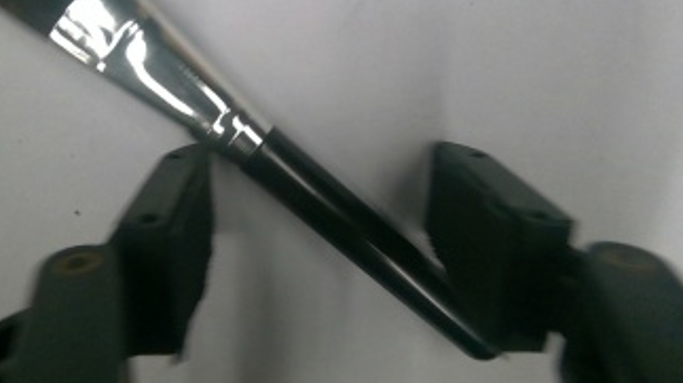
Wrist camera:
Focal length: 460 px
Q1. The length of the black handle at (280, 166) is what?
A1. 2.2 inches

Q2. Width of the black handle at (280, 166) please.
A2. 0.4 inches

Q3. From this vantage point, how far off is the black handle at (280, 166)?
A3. 4.0 inches

